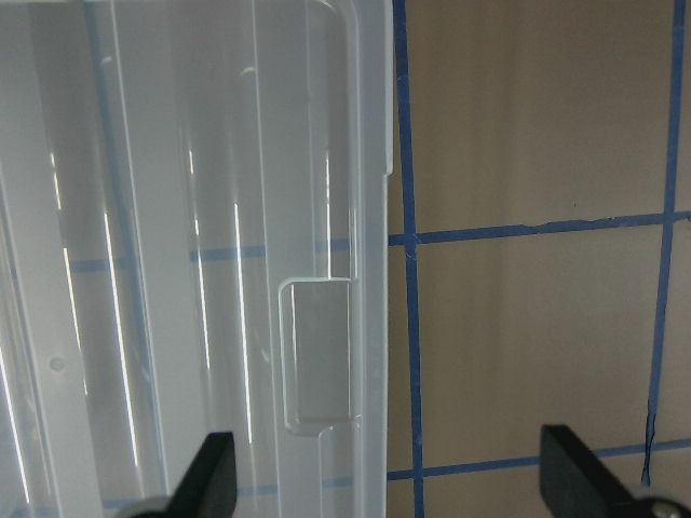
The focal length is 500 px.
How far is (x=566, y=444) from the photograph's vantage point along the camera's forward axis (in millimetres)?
132

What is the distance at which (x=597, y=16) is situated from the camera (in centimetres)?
41.2

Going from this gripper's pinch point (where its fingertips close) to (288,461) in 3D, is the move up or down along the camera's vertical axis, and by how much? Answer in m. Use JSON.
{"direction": "down", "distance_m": 0.140}

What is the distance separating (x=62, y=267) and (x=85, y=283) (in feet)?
0.077

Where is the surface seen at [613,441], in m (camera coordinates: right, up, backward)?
(0.272, -0.187, -0.512)

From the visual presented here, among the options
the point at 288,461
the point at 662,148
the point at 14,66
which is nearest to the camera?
the point at 14,66

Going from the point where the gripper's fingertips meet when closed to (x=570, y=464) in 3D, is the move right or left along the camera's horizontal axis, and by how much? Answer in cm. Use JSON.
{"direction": "right", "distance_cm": 4.4}

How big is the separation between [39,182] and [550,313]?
0.463 meters

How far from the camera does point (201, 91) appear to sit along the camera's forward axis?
1.328 feet

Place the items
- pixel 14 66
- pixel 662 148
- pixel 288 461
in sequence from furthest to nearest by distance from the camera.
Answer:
pixel 288 461 → pixel 662 148 → pixel 14 66

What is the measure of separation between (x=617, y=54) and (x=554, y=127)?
0.077 meters

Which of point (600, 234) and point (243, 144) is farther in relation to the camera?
point (600, 234)

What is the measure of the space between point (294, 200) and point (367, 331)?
0.198 m

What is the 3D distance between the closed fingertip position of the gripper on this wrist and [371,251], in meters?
0.109

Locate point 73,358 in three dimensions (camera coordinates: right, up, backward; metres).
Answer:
(-0.246, -0.090, -0.450)

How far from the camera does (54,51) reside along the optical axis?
390 mm

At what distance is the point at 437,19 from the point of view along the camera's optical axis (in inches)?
15.92

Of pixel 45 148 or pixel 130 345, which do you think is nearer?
pixel 45 148

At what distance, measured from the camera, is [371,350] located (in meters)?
0.264

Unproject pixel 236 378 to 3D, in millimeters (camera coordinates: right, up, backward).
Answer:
(-103, -111, -466)

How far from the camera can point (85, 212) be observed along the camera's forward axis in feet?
1.381

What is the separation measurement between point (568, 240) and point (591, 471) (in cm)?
37.4

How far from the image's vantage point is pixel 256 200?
1.407 ft

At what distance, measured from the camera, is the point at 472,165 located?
0.435m

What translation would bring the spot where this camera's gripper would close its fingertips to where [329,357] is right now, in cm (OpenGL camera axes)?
(-2.8, -3.4, -30.8)

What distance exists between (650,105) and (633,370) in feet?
0.825
